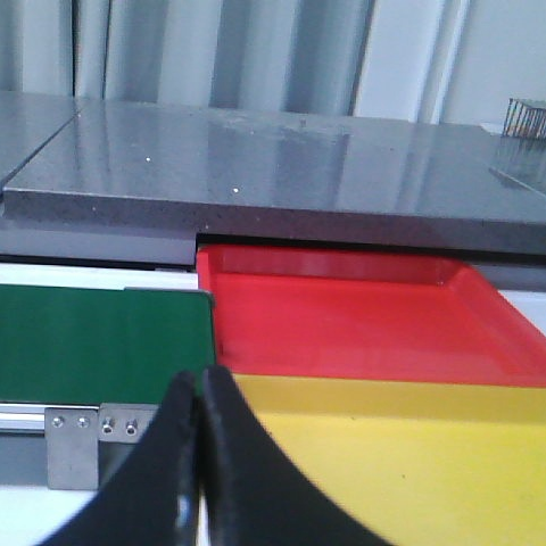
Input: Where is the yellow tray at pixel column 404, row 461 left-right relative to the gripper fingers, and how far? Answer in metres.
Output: 0.149 right
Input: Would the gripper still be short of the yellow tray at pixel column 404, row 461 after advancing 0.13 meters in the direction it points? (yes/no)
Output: yes
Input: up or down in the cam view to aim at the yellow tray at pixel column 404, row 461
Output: down
